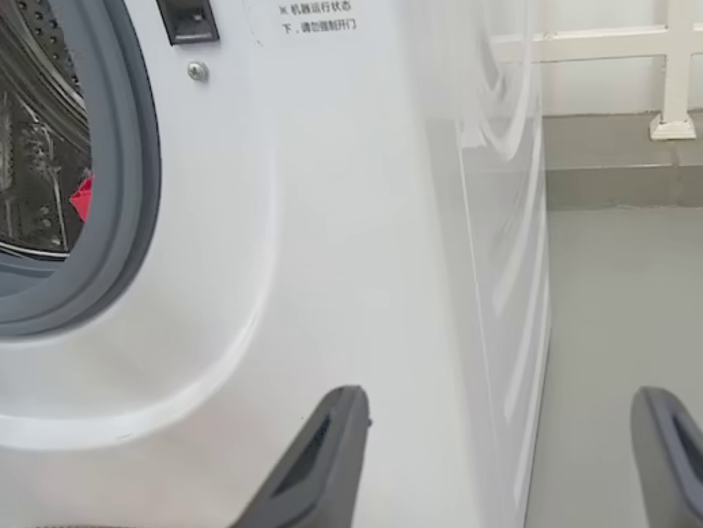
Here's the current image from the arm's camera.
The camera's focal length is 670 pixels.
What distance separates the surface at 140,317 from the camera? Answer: Approximately 38.5 cm.
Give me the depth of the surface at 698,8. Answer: Approximately 90.1 cm.
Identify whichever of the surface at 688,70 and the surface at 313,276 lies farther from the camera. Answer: The surface at 688,70.
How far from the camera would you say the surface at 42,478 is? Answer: Approximately 47.0 cm.
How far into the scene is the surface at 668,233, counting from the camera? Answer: Approximately 84.1 cm.
